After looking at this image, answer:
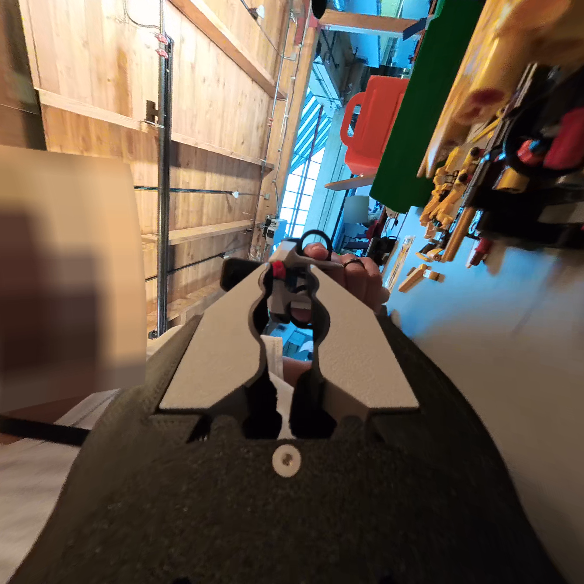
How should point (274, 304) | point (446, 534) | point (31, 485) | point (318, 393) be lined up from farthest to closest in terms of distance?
point (31, 485) > point (274, 304) > point (318, 393) > point (446, 534)

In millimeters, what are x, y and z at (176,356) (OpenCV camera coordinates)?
(-37, 20, 78)

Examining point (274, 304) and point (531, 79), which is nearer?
point (531, 79)

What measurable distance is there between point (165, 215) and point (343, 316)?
3.317 m

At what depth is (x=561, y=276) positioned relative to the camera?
0.314 feet

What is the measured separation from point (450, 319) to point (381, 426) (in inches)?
5.83

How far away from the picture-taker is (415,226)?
47.1 centimetres

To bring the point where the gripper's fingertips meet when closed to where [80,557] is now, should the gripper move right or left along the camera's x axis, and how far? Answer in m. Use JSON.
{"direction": "left", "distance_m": 0.032}

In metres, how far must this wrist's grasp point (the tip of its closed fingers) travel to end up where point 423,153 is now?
0.406

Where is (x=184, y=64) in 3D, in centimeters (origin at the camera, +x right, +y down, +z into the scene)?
(-126.6, -268.9, 289.3)

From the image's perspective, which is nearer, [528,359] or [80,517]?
[80,517]

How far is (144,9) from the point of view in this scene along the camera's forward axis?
232.0 cm

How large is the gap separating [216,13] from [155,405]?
4648mm

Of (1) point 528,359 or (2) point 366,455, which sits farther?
(1) point 528,359

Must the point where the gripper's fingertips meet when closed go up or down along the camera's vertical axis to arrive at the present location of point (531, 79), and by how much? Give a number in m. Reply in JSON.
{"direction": "up", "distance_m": 0.058}

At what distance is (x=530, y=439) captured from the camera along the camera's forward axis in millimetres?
83

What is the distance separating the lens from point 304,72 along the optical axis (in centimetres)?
455.2

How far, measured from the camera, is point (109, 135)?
2.440 meters

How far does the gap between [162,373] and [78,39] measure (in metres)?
3.286

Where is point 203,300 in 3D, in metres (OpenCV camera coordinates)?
(-1.660, 0.157, 4.603)

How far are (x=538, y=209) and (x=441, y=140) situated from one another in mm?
76

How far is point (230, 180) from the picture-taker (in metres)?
4.472

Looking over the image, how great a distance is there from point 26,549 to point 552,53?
37.4cm

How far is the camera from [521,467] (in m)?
0.082

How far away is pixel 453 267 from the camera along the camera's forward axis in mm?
209

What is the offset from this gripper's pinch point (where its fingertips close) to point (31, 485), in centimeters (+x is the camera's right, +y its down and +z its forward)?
(-23.4, 19.0, 6.9)

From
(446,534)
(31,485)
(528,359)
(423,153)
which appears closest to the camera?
(446,534)
